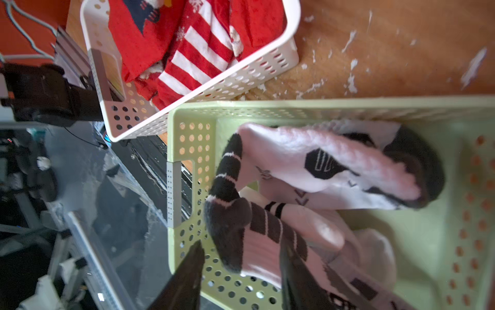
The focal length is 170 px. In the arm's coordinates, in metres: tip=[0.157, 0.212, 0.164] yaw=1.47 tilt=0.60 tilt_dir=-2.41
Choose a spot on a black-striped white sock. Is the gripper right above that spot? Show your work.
Black-striped white sock: at (230, 222)
Where the gripper would land: (271, 213)
Error right in the image ≈ -0.014 m
Error up in the image ≈ 0.009 m (as if seen from straight overhead; perspective puts the point's pixel below the landing spot)
Image right, in the arm's axes = (cos(yaw), sin(yaw)) = (cos(1.47), sin(1.47)) = (0.101, 0.995)
Image up, in the arm's axes = (-sin(yaw), cos(yaw)) = (-0.995, 0.101)
Move = error right · image right + error up · image up = -0.014 · (0.101, 0.995) + 0.009 · (-0.995, 0.101) = (-0.010, -0.013) m
New position = tip + move = (0.157, 0.212) + (-0.010, -0.013) = (0.147, 0.199) m
Distance to move = √((-0.010)² + (-0.013)²) = 0.016 m
Lined up (within 0.02 m)? 0.016 < 0.02, so yes
